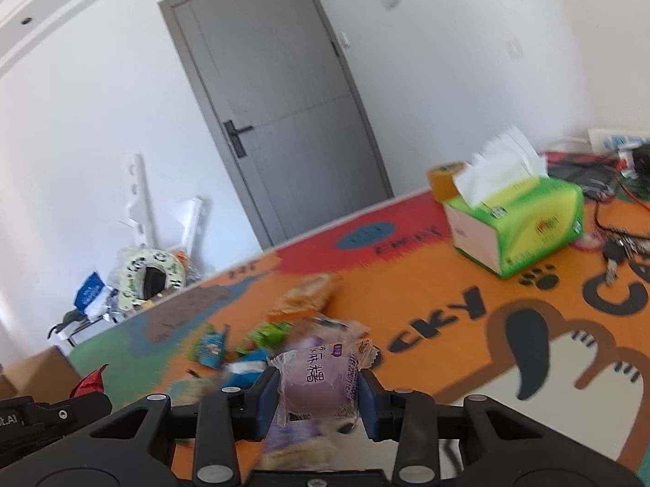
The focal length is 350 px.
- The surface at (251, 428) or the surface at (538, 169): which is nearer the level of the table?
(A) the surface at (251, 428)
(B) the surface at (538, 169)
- (B)
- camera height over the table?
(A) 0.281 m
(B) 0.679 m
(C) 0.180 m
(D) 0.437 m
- (C)
